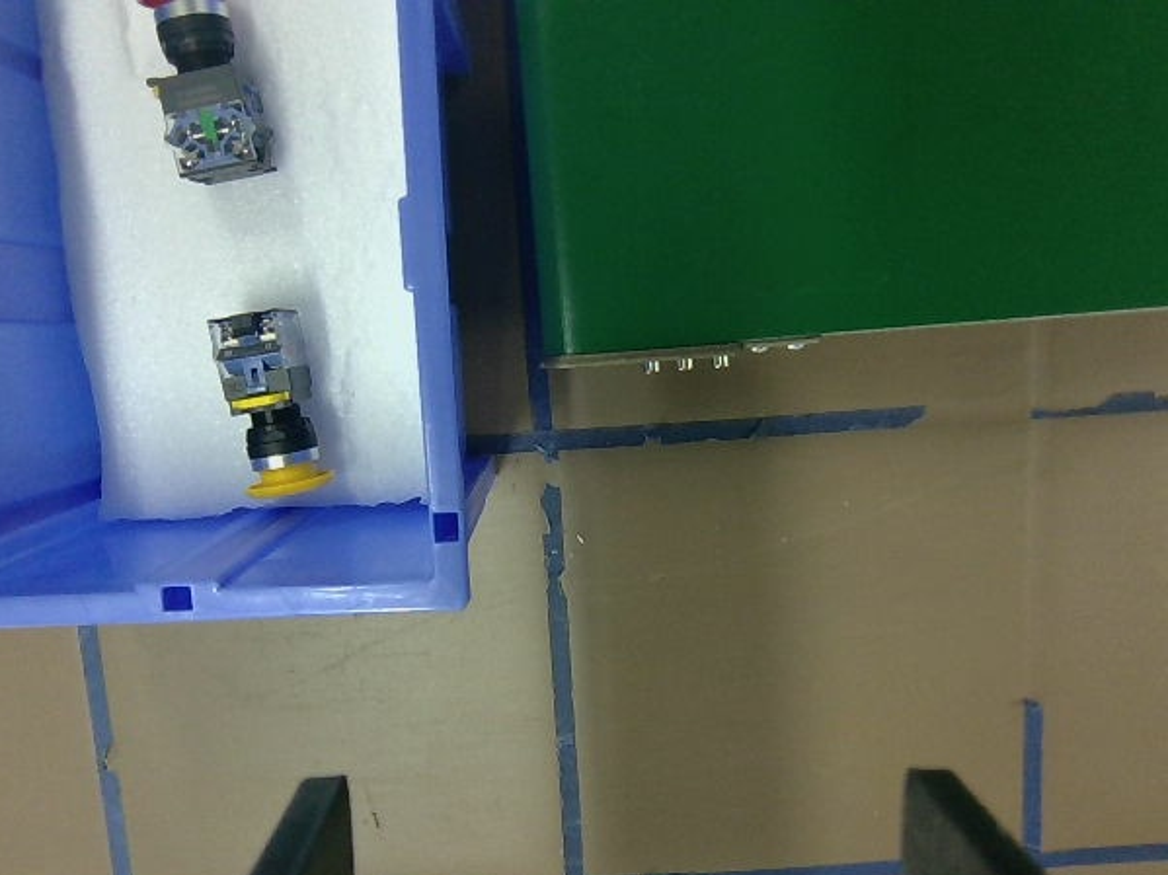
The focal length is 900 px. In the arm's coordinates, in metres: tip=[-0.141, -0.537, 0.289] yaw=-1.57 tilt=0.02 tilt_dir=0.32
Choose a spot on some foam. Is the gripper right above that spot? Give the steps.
Foam: at (168, 254)
Where the gripper would land: (581, 529)
Offset right in the picture ~ -0.181 m
Offset up in the picture ~ 0.133 m
Picture right, in the arm's axes = (cos(yaw), sin(yaw)) = (cos(-1.57), sin(-1.57)) = (0.001, -1.000)
Picture up, in the arm's axes = (-sin(yaw), cos(yaw)) = (1.000, 0.001)
Move = offset right * picture right + offset up * picture up = -0.181 * (0.001, -1.000) + 0.133 * (1.000, 0.001) = (0.133, 0.181) m
Goal = tip + move = (-0.141, -0.537) + (0.133, 0.181) = (-0.008, -0.356) m
Distance to move = sqrt(0.133**2 + 0.181**2) = 0.225 m
Lined up (within 0.02 m)? 0.225 >= 0.02, so no
